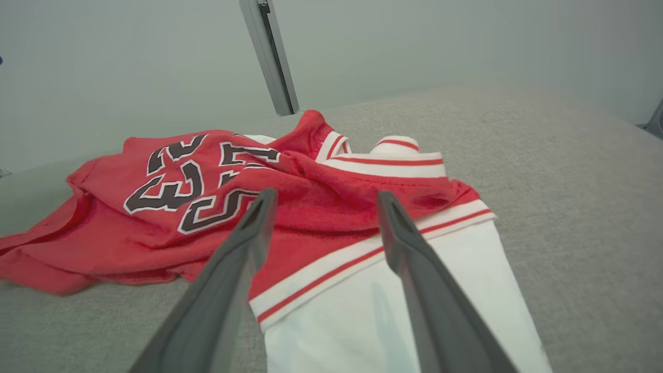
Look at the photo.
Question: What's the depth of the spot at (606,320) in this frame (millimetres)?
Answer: 118

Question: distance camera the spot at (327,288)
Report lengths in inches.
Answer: 5.7

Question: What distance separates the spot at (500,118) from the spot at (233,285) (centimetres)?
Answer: 30.3

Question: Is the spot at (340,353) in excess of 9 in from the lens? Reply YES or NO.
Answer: NO

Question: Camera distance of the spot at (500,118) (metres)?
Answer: 0.266

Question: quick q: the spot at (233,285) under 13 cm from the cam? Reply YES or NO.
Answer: YES

